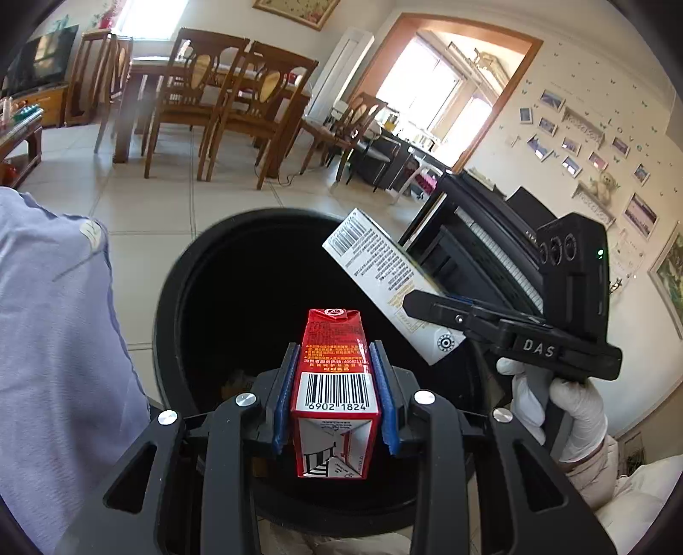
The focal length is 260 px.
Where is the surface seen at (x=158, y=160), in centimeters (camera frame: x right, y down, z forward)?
(-133.3, -94.0, 148.8)

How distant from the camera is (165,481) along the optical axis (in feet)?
0.138

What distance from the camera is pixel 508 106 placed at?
56.79 inches

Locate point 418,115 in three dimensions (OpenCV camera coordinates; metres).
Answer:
(1.376, -2.834, 3.561)

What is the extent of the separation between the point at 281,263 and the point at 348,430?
202 mm

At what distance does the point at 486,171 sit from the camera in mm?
1706

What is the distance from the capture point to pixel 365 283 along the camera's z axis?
0.192m

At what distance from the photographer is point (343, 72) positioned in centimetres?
256.6

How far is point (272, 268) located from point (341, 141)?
8.021ft

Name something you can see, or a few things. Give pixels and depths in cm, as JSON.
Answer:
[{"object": "small red carton", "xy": [334, 384], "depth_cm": 9.7}, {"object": "black trash bin", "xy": [170, 299], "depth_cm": 12.9}]

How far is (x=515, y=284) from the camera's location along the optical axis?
4.499ft

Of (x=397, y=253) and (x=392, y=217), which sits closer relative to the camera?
(x=397, y=253)

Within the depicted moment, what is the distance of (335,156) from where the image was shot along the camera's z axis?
3023mm

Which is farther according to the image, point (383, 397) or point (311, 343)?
point (311, 343)

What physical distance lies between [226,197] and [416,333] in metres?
1.687

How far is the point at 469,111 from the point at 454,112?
11.86 inches

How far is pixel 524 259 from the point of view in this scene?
1.187 metres

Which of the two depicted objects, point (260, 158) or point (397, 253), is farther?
point (260, 158)
